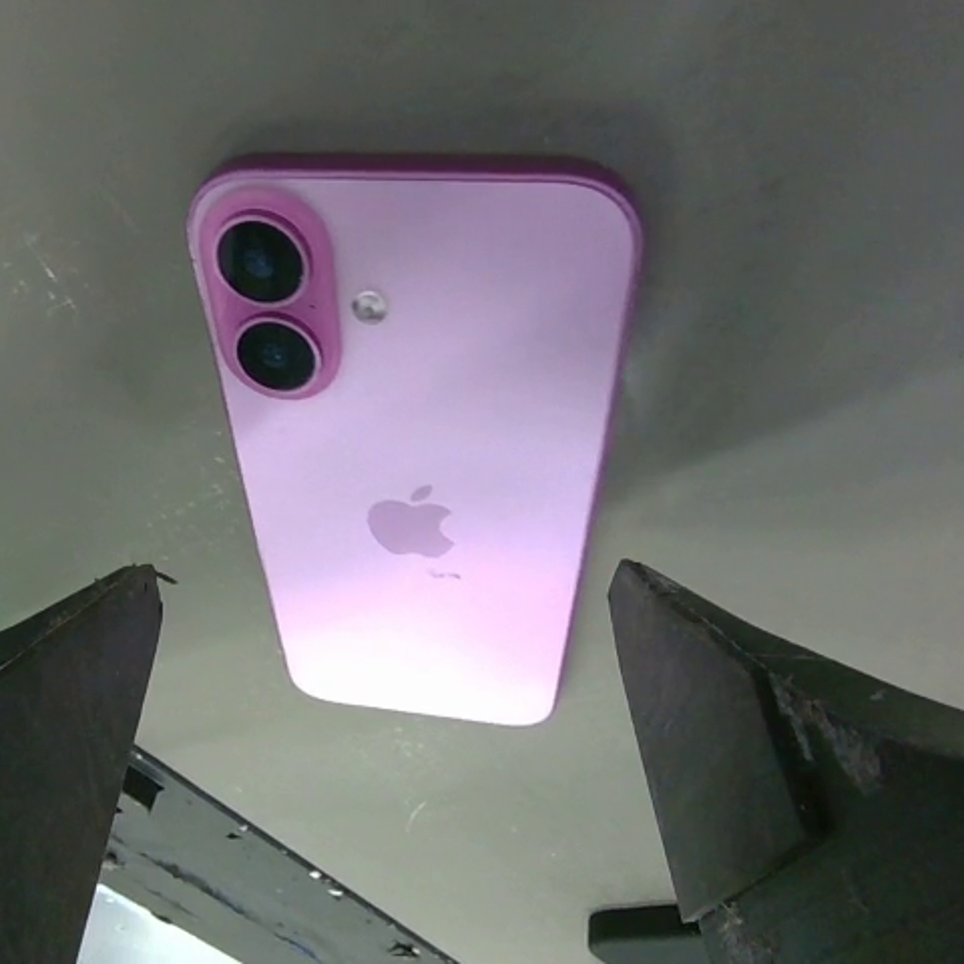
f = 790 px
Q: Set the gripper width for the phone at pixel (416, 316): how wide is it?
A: The estimated width of the phone at pixel (416, 316) is 0.070 m.
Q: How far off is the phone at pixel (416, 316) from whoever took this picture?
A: From the viewpoint of this photo, the phone at pixel (416, 316) is 0.129 m away.
